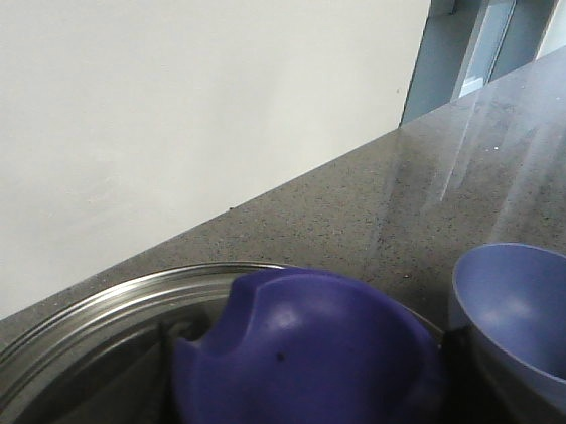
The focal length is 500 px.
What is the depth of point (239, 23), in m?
0.41
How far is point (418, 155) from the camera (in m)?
0.70
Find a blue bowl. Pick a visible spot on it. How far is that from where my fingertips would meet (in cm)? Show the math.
Where the fingertips would meet: pixel (321, 362), depth ≈ 11.6 cm
Blue bowl: pixel (314, 383), depth ≈ 11.4 cm
Forward = object depth - fingertip depth = 11.4 - 11.6 = -0.2 cm
Right of the fingertips ≈ -0.1 cm
Down from the fingertips ≈ 0.4 cm
Total distance = sqrt(forward^2 + right^2 + down^2) = sqrt((-0.2)^2 + (-0.1)^2 + 0.4^2) = 0.5 cm
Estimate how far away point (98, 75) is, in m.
0.33
